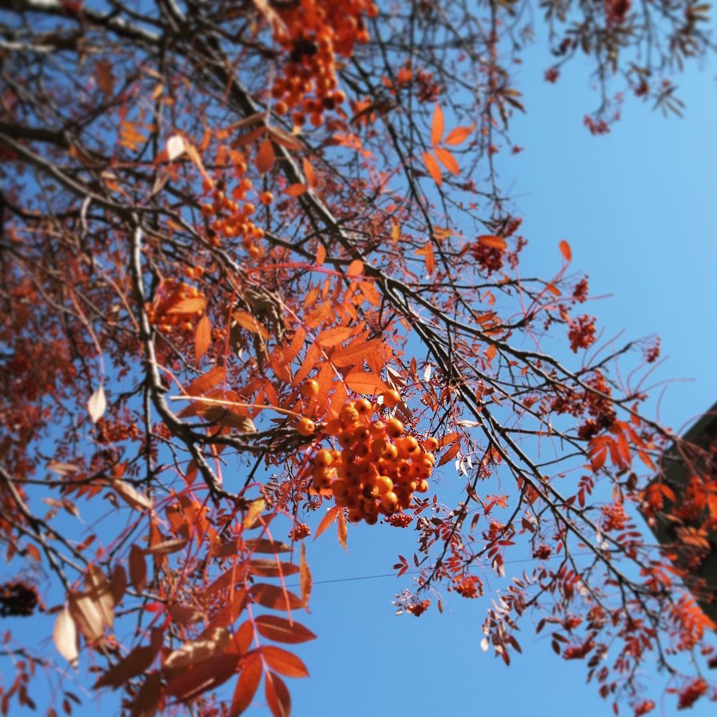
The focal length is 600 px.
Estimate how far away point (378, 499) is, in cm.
45.4
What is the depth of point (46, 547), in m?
0.451
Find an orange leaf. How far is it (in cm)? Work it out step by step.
Location: (305, 576)
Opposite edges: (302, 541), (305, 606)
Apparent size = √((305 - 302)² + (606 - 541)²) = 65 px
Actual size ≈ 4.3 cm
Distance from the camera = focal length × actual size / apparent size = 600 × 4.3 / 65 = 39.7 cm
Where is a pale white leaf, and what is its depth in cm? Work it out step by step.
Location: (66, 637)
Opposite edges: (62, 609), (72, 666)
Apparent size = √((72 - 62)² + (666 - 609)²) = 58 px
Actual size ≈ 3.5 cm
Distance from the camera = focal length × actual size / apparent size = 600 × 3.5 / 58 = 36.2 cm
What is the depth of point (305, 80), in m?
0.392
